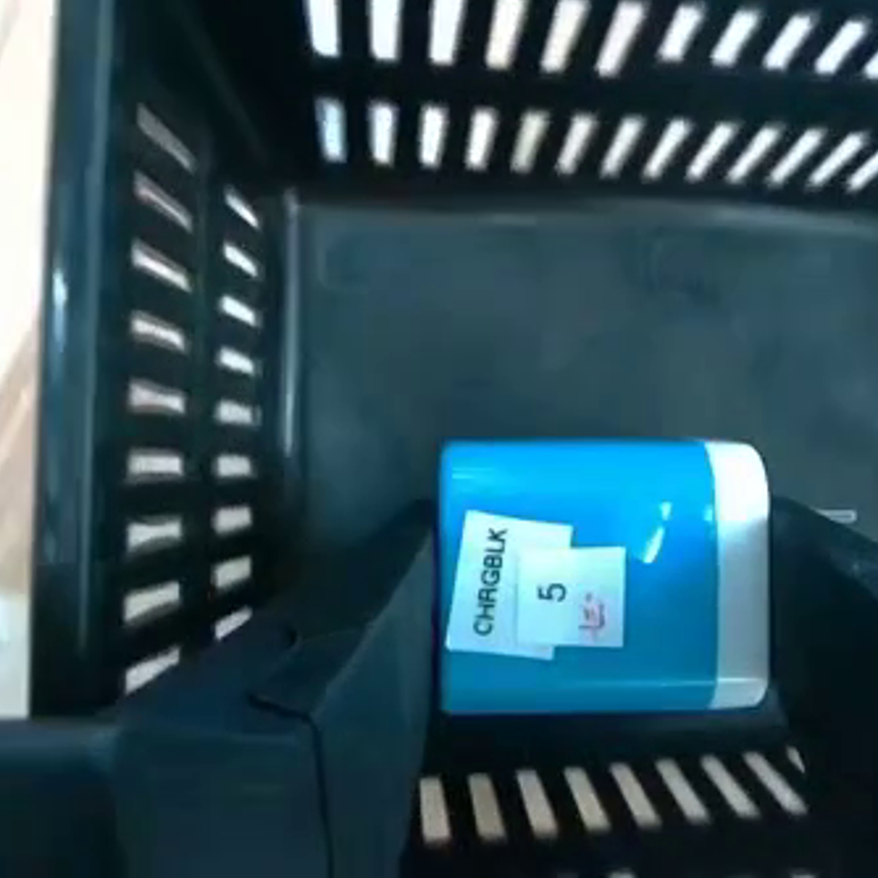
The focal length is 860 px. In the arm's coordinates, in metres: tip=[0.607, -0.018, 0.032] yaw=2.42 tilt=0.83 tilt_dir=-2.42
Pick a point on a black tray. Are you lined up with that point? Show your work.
Black tray: at (169, 327)
Going straight down, the gripper lands at: (615, 543)
Error right in the picture: about -0.056 m
Error up in the picture: about 0.021 m
Picture right, in the arm's axes = (cos(yaw), sin(yaw)) = (cos(2.42), sin(2.42)) = (-0.751, 0.661)
Picture up, in the arm's axes = (-sin(yaw), cos(yaw)) = (-0.661, -0.751)
Move = error right * picture right + error up * picture up = -0.056 * (-0.751, 0.661) + 0.021 * (-0.661, -0.751) = (0.028, -0.053) m
Target = tip + move = (0.607, -0.018) + (0.028, -0.053) = (0.635, -0.071) m
Length of the move = sqrt(0.028^2 + (-0.053)^2) = 0.060 m
Lined up (within 0.02 m)? 0.060 >= 0.02, so no
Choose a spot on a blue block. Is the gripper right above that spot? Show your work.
Blue block: at (600, 577)
Going straight down, the gripper lands at: (615, 543)
Error right in the picture: about -0.005 m
Error up in the picture: about -0.008 m
Picture right, in the arm's axes = (cos(yaw), sin(yaw)) = (cos(2.42), sin(2.42)) = (-0.751, 0.661)
Picture up, in the arm's axes = (-sin(yaw), cos(yaw)) = (-0.661, -0.751)
Move = error right * picture right + error up * picture up = -0.005 * (-0.751, 0.661) + (-0.008) * (-0.661, -0.751) = (0.009, 0.003) m
Target = tip + move = (0.607, -0.018) + (0.009, 0.003) = (0.616, -0.015) m
Length of the move = sqrt(0.009^2 + 0.003^2) = 0.009 m
Lined up (within 0.02 m)? 0.009 < 0.02, so yes
